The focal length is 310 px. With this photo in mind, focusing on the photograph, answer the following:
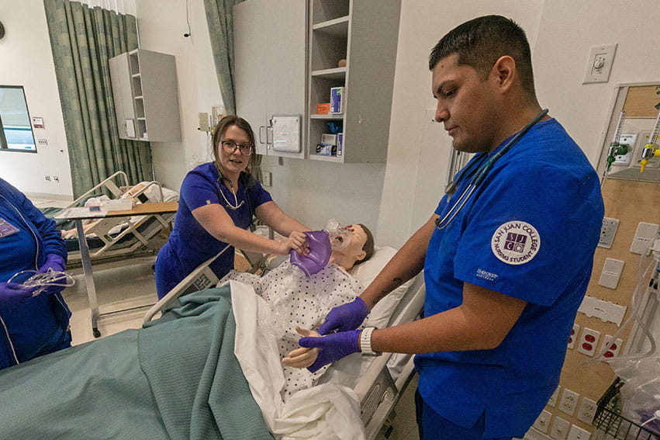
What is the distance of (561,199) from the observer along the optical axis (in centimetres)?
58

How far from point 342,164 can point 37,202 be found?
16.7ft

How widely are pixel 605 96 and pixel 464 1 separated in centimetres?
83

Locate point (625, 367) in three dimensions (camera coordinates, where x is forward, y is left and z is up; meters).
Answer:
(1.17, -1.10, -0.55)

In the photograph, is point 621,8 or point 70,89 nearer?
point 621,8

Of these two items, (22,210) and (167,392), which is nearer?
(167,392)

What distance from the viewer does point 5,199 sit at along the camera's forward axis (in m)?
1.20

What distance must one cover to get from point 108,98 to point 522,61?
509 cm

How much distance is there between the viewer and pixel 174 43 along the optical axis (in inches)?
150

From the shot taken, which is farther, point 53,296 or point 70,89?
point 70,89

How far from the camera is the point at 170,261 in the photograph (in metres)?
1.73

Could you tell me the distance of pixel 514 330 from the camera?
708mm

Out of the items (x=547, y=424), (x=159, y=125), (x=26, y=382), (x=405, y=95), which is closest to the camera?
(x=26, y=382)

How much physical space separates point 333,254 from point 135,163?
4.21 meters

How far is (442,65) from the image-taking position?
72 cm

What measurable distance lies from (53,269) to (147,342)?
51cm

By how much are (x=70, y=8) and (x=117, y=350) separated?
4.72 meters

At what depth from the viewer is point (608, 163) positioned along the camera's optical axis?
1229mm

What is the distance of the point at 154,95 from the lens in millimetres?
3776

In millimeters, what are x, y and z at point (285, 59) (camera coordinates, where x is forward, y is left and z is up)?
(2146, 307, 1096)

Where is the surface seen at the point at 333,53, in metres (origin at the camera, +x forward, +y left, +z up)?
(2.09, -0.02, 1.11)

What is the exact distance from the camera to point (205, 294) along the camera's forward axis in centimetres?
139

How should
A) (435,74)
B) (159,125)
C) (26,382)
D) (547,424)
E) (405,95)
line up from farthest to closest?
(159,125)
(405,95)
(547,424)
(26,382)
(435,74)
